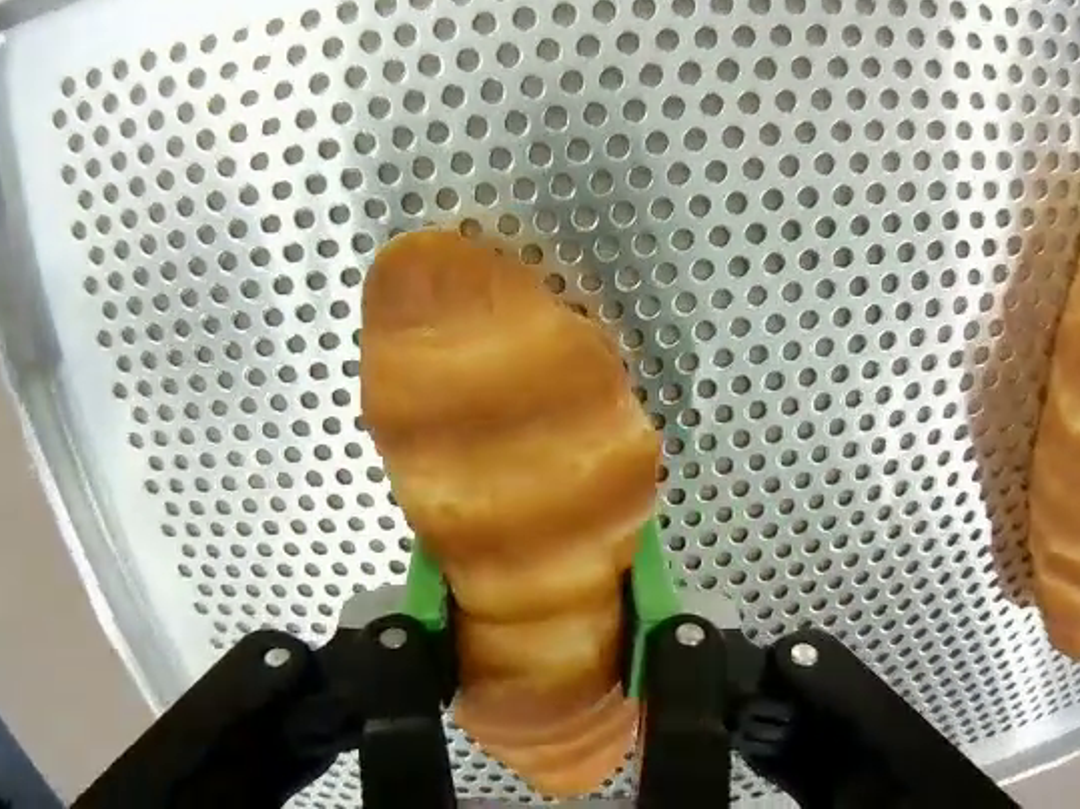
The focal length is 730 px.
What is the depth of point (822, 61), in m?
0.138
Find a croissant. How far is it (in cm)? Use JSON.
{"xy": [515, 437], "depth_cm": 11.2}
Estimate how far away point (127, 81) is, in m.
0.140
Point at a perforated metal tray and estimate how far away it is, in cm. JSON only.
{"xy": [796, 107], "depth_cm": 14.1}
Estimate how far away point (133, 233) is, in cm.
15.2
